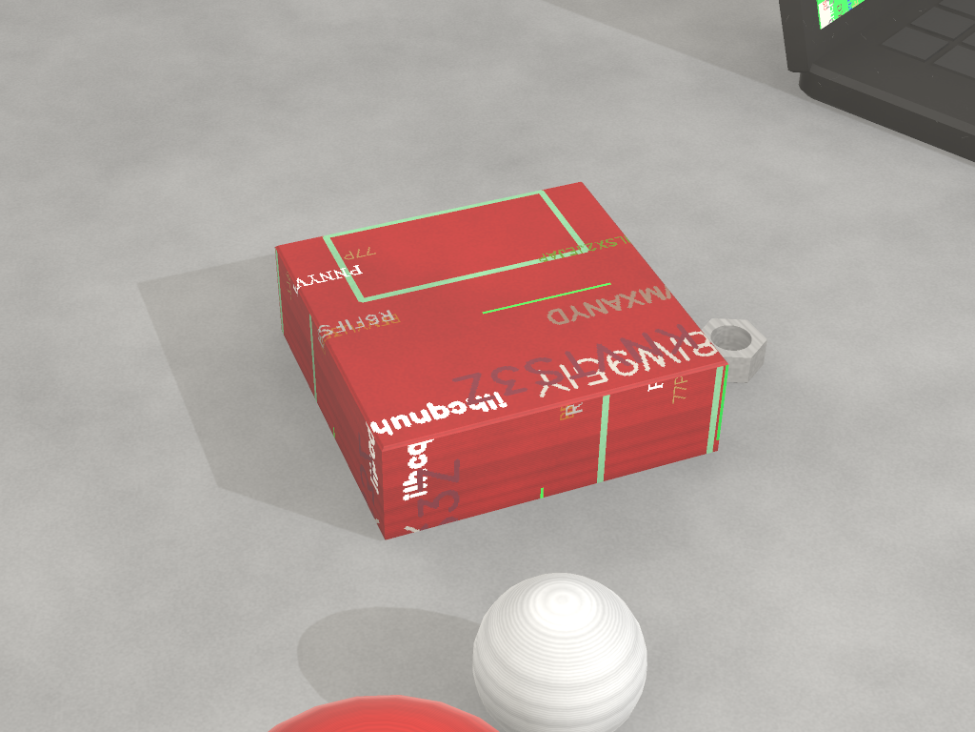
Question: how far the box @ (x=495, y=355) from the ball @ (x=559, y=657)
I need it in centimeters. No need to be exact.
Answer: 10

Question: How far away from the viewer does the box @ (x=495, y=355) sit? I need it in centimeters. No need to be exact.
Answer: 40

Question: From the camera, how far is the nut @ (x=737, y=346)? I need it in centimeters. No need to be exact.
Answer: 45

